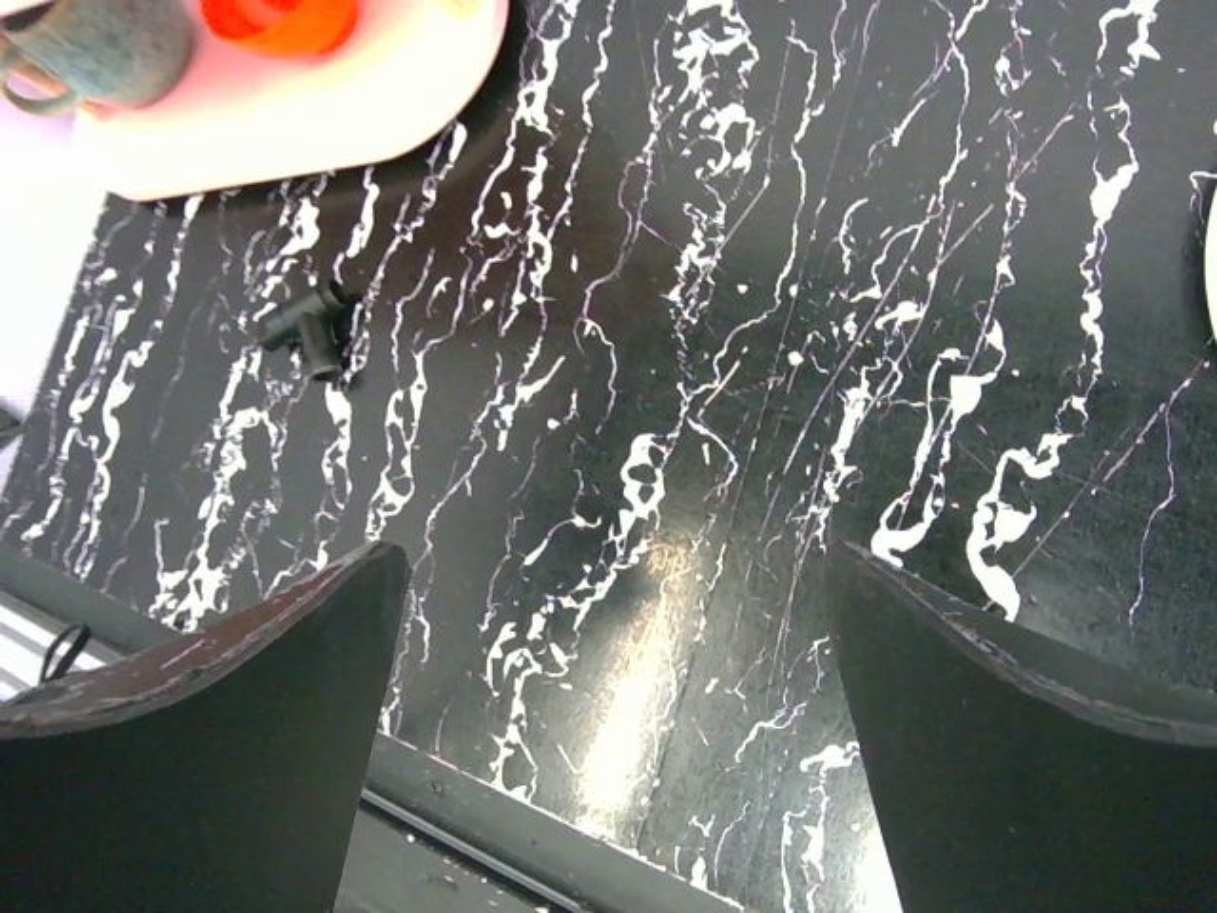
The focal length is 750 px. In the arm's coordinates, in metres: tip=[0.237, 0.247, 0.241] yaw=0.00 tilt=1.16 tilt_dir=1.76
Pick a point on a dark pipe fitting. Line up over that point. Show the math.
Dark pipe fitting: at (307, 318)
Going straight down, the gripper lands at: (810, 610)
Offset right in the image ≈ -0.298 m
Offset up in the image ≈ 0.192 m
Image right, in the arm's axes = (cos(yaw), sin(yaw)) = (cos(0.00), sin(0.00)) = (1.000, 0.000)
Image up, in the arm's axes = (-sin(yaw), cos(yaw)) = (0.000, 1.000)
Move = offset right × image right + offset up × image up = -0.298 × (1.000, 0.000) + 0.192 × (0.000, 1.000) = (-0.298, 0.192) m
Target = tip + move = (0.237, 0.247) + (-0.298, 0.192) = (-0.061, 0.439) m
Distance to move = √((-0.298)² + 0.192²) = 0.354 m
Lined up before the move (within 0.02 m)? 0.354 ≥ 0.02, so no
